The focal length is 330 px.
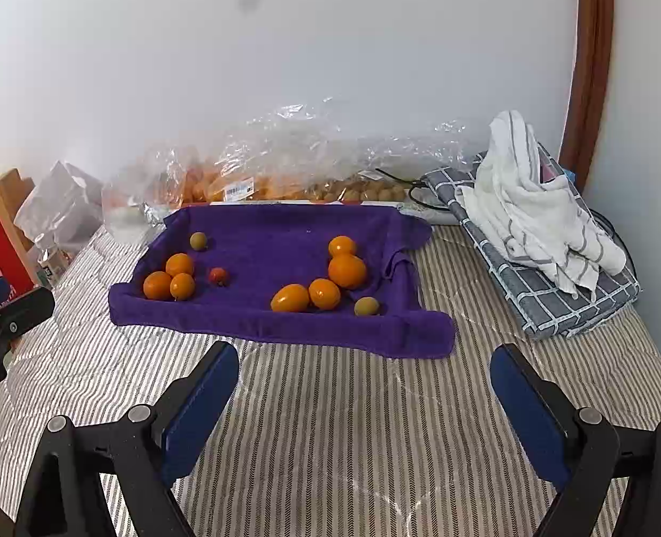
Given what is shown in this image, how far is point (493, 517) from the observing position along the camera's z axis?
0.177 meters

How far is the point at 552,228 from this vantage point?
32.1 centimetres

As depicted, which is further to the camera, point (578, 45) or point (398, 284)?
point (578, 45)

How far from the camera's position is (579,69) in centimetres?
40.3

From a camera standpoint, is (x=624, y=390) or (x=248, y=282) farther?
(x=248, y=282)

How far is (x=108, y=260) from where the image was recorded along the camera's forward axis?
18.37 inches

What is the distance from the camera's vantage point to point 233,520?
0.195m

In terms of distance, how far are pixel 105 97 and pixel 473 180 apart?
2.498ft

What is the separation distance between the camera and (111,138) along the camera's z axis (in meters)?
0.588

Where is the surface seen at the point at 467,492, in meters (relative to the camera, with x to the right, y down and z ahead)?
(0.102, 0.179, 0.199)

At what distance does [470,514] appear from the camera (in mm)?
184

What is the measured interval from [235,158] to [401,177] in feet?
0.944

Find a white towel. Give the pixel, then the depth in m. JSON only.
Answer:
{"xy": [535, 217], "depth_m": 0.333}

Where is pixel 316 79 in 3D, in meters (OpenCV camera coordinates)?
(-0.031, -0.327, 0.507)

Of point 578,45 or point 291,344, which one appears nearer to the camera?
point 291,344

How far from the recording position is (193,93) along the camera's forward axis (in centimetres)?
52.8

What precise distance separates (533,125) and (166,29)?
2.430ft

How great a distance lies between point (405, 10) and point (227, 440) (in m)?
0.635
